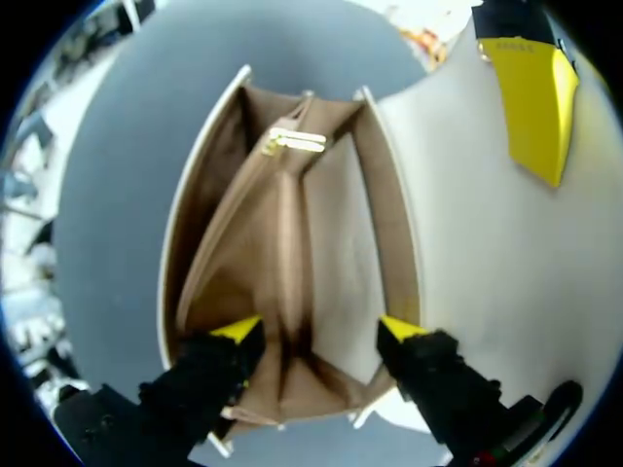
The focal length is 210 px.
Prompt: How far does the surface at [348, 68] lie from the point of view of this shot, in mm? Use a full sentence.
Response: The estimated depth of the surface at [348, 68] from the camera is 240 millimetres.

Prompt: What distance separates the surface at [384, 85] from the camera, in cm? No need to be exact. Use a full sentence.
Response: The range from the camera to the surface at [384, 85] is 26 centimetres.

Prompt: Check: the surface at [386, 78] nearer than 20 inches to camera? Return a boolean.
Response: true

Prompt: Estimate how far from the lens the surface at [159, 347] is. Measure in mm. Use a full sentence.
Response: The surface at [159, 347] lies at roughly 132 millimetres from the camera.

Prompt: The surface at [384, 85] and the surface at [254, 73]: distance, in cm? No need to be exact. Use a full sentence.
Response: In the real scene, the surface at [384, 85] and the surface at [254, 73] are separated by 21 centimetres, point to point.

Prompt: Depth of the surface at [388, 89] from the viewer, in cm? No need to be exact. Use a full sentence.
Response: From where the picture was taken, the surface at [388, 89] is about 26 centimetres away.

